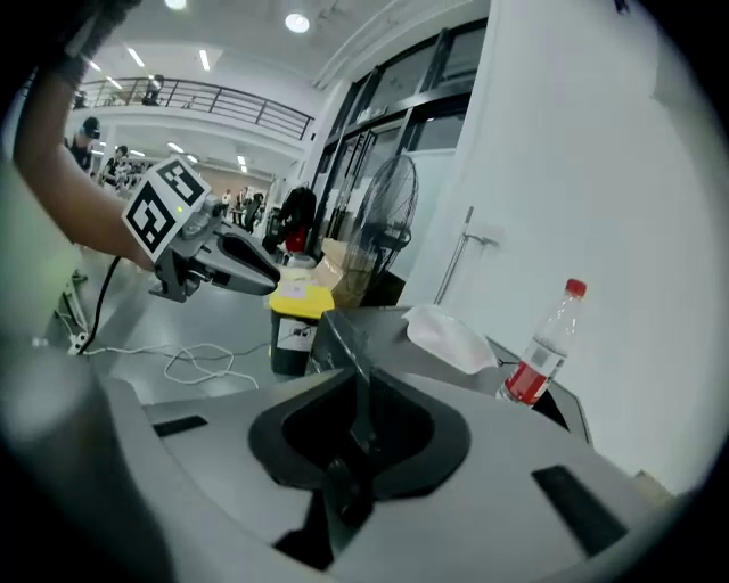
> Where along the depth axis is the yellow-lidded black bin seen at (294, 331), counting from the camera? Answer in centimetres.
~94.8 cm
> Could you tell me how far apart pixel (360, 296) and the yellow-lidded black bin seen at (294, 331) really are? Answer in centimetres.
~71.9 cm
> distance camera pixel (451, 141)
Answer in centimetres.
~118.7 cm
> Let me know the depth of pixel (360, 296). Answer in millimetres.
~1540 mm
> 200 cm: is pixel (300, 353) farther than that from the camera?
No
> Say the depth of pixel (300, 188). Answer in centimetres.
~268.1 cm
